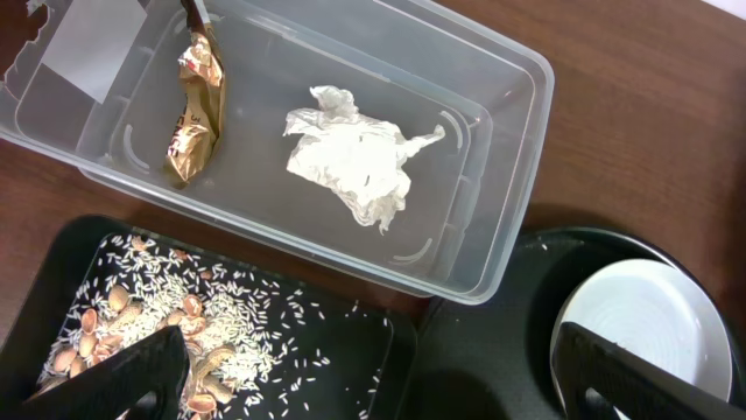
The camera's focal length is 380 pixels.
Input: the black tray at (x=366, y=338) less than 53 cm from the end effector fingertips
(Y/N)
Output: Y
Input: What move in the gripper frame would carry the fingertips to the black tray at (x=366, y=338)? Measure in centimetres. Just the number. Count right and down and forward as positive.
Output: (-0.6, 17.1, 17.5)
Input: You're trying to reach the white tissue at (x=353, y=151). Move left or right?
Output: left
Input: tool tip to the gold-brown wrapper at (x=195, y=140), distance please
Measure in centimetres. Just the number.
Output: 25.4
